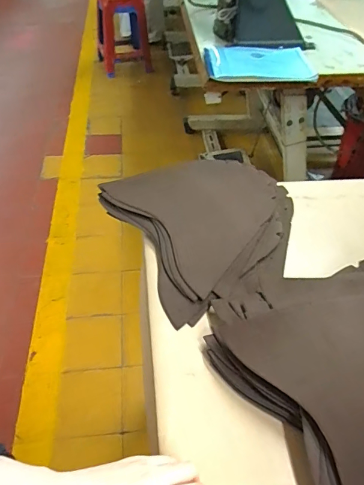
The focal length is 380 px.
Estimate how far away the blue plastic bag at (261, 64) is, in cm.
108.8
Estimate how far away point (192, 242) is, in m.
0.550
